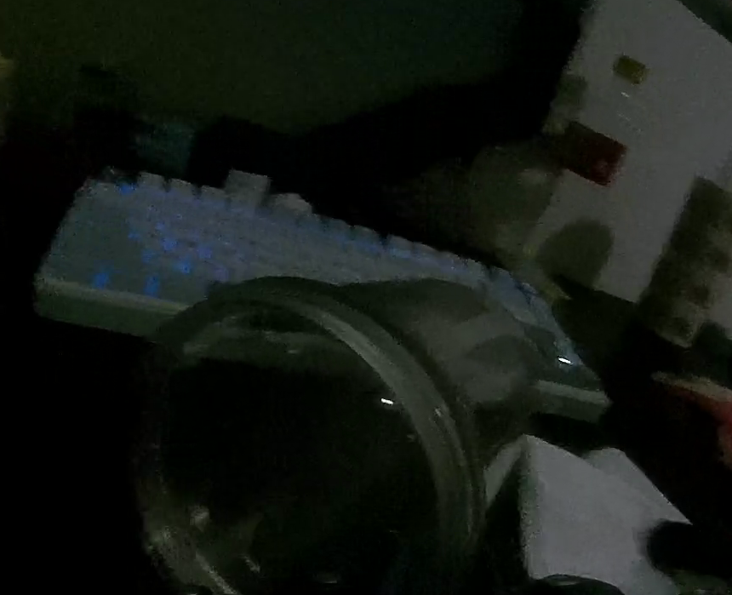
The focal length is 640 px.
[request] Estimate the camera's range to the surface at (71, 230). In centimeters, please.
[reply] approximately 28.9 centimeters
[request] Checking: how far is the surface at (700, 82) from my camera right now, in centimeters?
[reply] approximately 61.8 centimeters
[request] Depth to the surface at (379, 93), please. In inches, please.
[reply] approximately 21.2 inches
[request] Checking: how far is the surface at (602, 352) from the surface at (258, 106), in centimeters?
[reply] approximately 35.0 centimeters
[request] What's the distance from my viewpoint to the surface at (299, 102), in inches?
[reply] approximately 20.7 inches
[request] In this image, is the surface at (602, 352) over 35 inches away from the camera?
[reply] no
